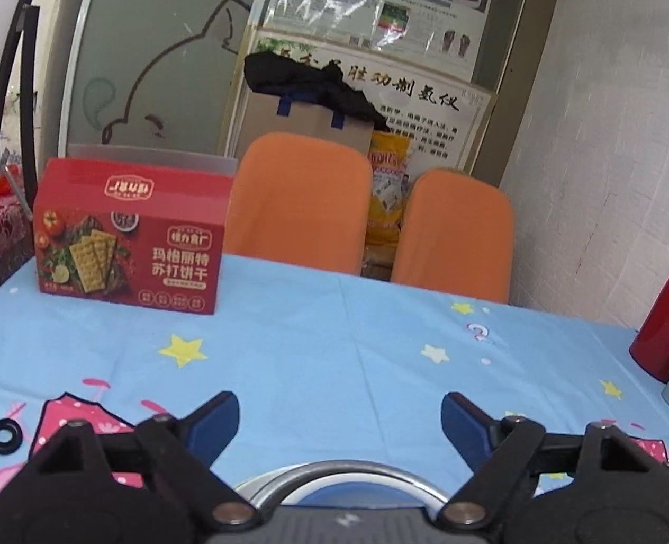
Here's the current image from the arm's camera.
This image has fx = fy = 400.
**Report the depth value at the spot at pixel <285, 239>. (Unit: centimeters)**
98.7 centimeters

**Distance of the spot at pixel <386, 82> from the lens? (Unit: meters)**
1.316 meters

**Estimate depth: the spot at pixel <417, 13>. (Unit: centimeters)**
119.4 centimeters

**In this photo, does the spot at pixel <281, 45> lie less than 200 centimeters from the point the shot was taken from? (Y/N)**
Y

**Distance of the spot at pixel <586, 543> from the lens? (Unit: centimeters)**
4.1 centimeters

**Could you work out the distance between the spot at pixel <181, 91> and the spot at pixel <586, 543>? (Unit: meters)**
1.572 meters

